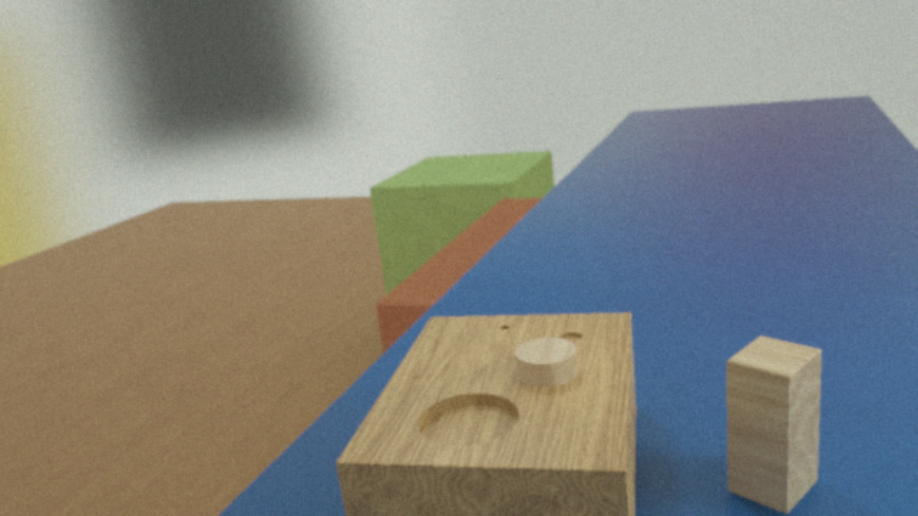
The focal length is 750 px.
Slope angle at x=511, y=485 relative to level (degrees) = 90
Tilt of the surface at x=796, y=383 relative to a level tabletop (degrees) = 90
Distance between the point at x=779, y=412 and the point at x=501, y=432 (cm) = 14
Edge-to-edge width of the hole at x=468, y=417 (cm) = 5
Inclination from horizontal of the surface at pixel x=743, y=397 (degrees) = 90
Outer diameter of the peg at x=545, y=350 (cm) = 3
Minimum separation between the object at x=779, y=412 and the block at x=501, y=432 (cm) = 5
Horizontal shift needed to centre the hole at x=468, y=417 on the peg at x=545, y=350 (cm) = 6
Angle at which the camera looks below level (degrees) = 18
